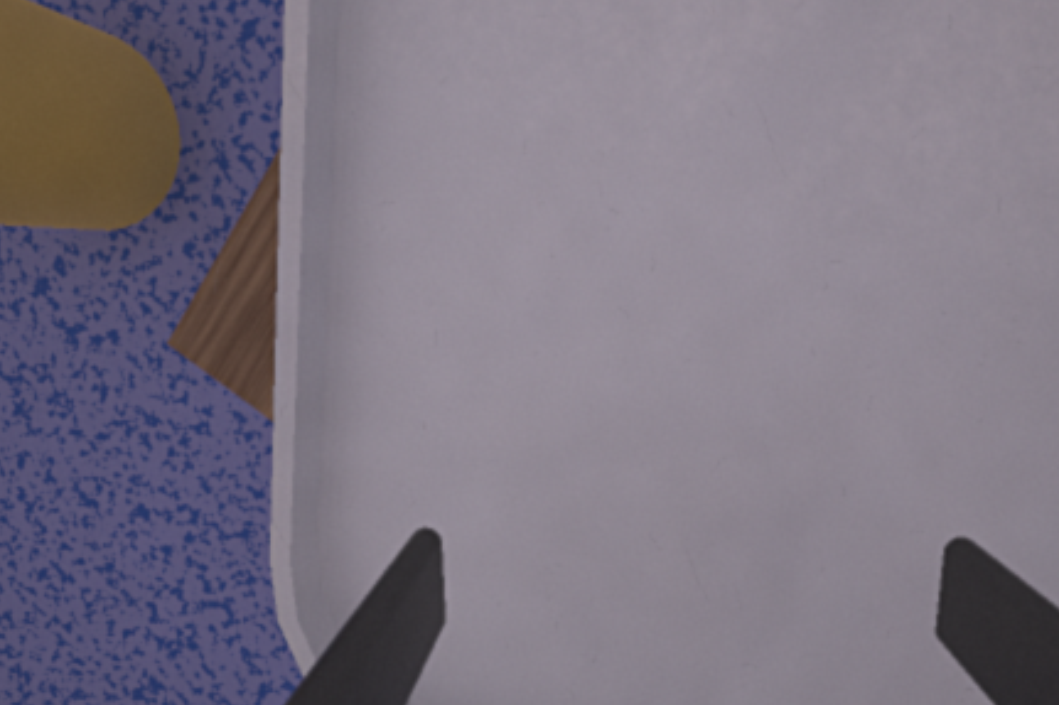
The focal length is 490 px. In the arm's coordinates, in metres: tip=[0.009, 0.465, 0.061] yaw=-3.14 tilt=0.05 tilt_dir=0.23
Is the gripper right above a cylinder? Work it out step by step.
Cylinder: pixel (62, 121)
Where the gripper would land: (675, 506)
Error right in the image ≈ -0.119 m
Error up in the image ≈ 0.084 m
Image right, in the arm's axes = (cos(yaw), sin(yaw)) = (cos(-3.14), sin(-3.14)) = (-1.000, -0.002)
Image up, in the arm's axes = (-sin(yaw), cos(yaw)) = (0.002, -1.000)
Move = error right · image right + error up · image up = -0.119 · (-1.000, -0.002) + 0.084 · (0.002, -1.000) = (0.119, -0.084) m
Target = tip + move = (0.009, 0.465) + (0.119, -0.084) = (0.128, 0.381) m
Length of the move = √(0.119² + (-0.084)²) = 0.146 m
Lined up (within 0.02 m)? 0.146 ≥ 0.02, so no
